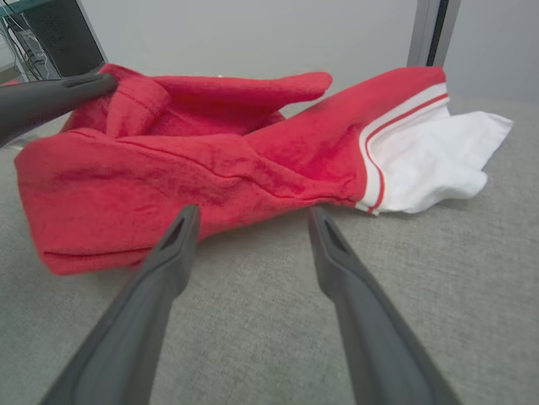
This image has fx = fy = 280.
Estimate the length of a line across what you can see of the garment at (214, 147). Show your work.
True size ~ 29.2 cm
Endpoints: (18, 183), (446, 105)
Size in pixels = sqrt((446 - 18)**2 + (183 - 105)**2) = 435 px
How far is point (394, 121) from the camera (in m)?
0.203
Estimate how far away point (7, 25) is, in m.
1.349
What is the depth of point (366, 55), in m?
0.554
